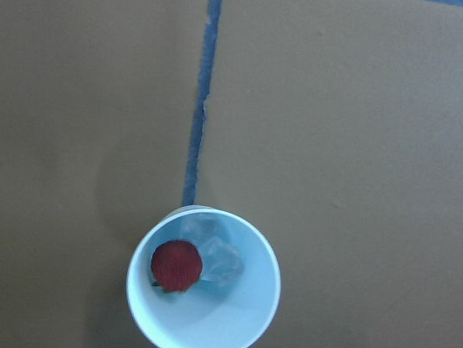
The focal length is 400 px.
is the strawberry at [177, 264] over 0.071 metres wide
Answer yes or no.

no

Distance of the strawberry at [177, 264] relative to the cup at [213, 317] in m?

0.039 metres

